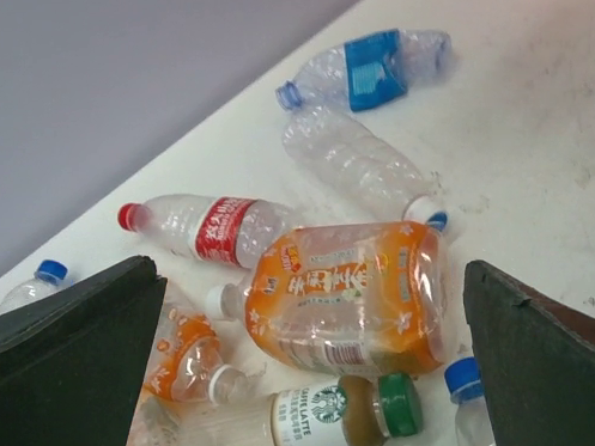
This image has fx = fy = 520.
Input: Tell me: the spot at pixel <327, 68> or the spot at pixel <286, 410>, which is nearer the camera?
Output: spot at pixel <286, 410>
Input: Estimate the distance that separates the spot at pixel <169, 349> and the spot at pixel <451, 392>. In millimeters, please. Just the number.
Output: 231
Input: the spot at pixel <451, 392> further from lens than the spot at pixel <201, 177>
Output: No
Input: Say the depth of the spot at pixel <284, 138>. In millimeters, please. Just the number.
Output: 581
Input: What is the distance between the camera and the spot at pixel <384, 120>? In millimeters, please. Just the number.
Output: 554
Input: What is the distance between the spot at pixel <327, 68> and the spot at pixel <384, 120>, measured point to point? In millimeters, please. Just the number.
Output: 101
